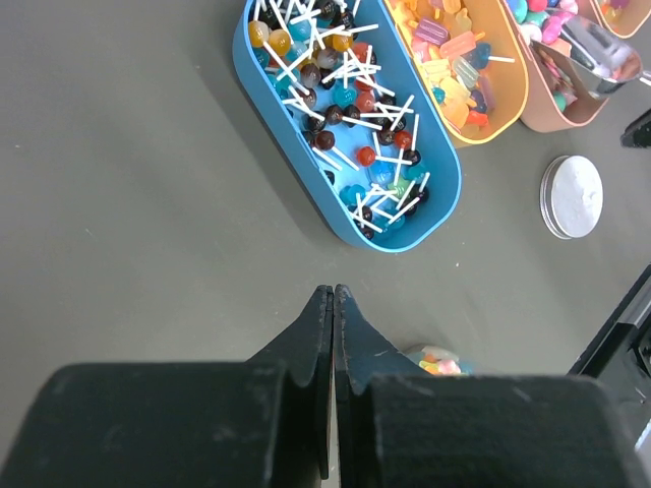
the spot at (458, 305)/the spot at (201, 310) farther from lens:
the spot at (458, 305)
the spot at (117, 296) camera depth:
9.3 in
distance camera to the spot at (560, 168):
15.4 in
the spot at (117, 296) distance from the spot at (201, 310):
2.0 in
